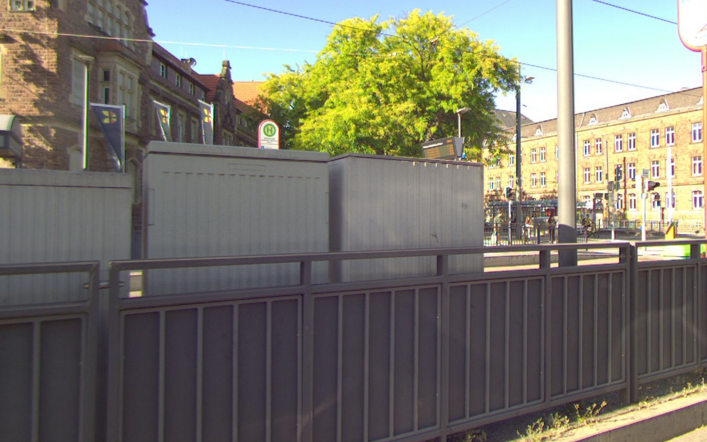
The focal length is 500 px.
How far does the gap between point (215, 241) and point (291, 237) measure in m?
0.32

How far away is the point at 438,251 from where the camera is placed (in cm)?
236

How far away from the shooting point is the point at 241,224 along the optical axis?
2.13 meters

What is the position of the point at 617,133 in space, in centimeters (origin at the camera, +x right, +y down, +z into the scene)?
(3654, -1160, 6686)

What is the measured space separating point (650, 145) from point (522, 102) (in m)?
39.5

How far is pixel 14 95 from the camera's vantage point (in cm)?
2618

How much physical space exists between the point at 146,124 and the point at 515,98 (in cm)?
2598

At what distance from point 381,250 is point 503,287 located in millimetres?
8022

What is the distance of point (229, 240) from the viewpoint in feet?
6.93

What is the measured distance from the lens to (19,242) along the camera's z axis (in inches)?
70.5

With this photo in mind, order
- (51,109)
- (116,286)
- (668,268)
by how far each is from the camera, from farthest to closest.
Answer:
(51,109), (116,286), (668,268)

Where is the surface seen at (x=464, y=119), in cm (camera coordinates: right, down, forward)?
(655, -573, 2904)

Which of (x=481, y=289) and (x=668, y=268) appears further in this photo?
(x=481, y=289)

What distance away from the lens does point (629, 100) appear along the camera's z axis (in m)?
63.9

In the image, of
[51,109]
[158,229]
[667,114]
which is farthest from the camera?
[667,114]

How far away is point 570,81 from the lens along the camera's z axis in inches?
117

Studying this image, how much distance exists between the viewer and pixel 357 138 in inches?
1043

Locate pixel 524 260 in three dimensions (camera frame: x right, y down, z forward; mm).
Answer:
(5184, 1143, 14967)

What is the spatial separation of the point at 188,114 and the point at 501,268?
3725 cm

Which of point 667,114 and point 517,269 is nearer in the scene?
point 517,269

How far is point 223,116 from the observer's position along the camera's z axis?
51.1 metres

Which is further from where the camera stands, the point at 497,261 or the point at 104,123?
the point at 104,123

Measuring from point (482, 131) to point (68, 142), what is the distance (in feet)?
73.8
